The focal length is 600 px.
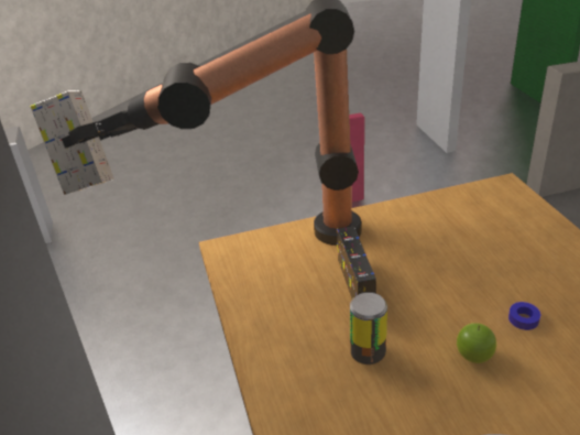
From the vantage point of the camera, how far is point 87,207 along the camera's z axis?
2828 mm

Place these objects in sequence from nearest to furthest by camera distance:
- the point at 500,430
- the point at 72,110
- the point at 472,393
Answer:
1. the point at 500,430
2. the point at 472,393
3. the point at 72,110

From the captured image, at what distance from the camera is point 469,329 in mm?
1040

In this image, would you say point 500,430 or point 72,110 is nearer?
point 500,430

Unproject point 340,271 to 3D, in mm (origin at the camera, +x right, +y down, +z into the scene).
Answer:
(111, 118, 1301)

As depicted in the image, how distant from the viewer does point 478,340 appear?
3.350 feet

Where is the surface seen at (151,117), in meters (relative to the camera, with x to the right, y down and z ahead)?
(-0.242, -0.177, 1.090)

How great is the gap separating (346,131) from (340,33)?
0.22m

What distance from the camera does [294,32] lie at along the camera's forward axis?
1.09 m

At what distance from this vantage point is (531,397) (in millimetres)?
986

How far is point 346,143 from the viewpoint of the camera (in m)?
1.26

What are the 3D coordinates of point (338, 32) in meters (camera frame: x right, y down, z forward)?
(0.090, -0.345, 1.102)

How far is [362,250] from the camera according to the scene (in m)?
1.21

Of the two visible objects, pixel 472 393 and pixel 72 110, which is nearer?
pixel 472 393

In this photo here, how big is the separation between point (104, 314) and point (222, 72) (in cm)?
142.6

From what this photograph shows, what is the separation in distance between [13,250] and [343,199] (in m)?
0.64

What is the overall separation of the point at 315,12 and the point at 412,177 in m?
1.86

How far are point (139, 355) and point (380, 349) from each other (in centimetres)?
120.9

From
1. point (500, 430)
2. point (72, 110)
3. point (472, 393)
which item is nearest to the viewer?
point (500, 430)

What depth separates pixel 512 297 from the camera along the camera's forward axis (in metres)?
1.19

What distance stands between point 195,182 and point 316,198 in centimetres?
61.0

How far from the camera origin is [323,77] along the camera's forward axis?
117.2 cm
